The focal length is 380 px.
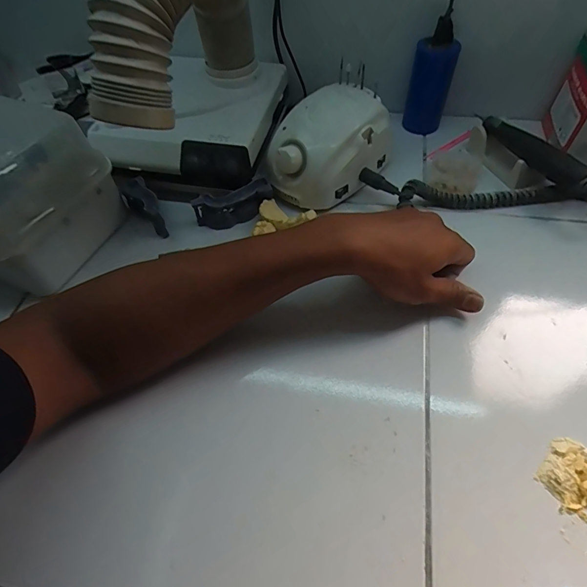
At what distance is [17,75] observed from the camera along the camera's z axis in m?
0.440

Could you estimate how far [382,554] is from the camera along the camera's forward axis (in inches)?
10.25

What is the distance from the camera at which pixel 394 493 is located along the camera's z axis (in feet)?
0.916

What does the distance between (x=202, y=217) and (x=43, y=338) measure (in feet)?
0.725

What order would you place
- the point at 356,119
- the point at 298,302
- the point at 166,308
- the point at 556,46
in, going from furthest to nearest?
the point at 556,46
the point at 356,119
the point at 298,302
the point at 166,308

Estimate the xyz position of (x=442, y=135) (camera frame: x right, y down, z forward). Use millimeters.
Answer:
(197, -210, 510)

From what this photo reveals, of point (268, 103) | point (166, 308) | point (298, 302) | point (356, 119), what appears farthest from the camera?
point (268, 103)

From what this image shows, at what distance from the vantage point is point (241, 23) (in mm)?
400

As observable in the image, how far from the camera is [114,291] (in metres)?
0.282

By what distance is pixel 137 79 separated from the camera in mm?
266

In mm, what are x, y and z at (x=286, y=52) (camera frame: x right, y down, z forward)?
(-9, -311, 496)

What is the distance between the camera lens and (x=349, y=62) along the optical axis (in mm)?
423

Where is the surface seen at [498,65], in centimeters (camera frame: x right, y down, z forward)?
(28.0, -31.1, 52.5)

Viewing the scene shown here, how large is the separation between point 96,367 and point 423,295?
0.848 feet

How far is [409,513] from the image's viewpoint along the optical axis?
0.890ft

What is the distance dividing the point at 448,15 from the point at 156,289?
0.428 meters

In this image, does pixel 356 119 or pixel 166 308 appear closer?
pixel 166 308

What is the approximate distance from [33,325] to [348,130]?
335 millimetres

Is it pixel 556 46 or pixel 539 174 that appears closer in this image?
pixel 539 174

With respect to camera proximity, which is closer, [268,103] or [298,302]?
[298,302]

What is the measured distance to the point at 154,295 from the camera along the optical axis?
0.925 feet

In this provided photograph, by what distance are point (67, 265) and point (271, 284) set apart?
0.222 m

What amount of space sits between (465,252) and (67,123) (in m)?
0.373
